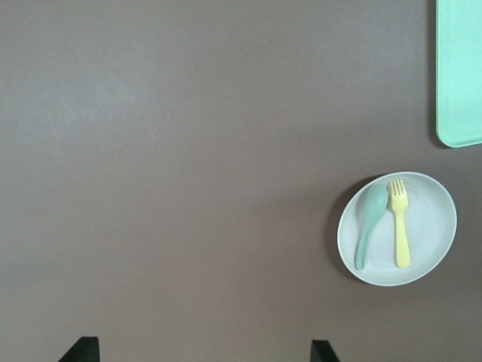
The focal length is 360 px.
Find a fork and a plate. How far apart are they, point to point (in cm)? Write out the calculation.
Fork: at (398, 194), depth ≈ 57.5 cm
Plate: at (431, 212), depth ≈ 60.1 cm
Difference in the image plane ≈ 7.5 cm
Depth difference = 60.1 - 57.5 = 2.6 cm
Total distance = √(difference in the image plane² + depth difference²) = √(7.5² + 2.6²) = 7.9 cm
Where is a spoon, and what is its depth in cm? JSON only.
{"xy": [376, 196], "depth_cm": 57.2}
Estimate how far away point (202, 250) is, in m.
0.613
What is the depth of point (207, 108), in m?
0.543
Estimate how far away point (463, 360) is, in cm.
69.6
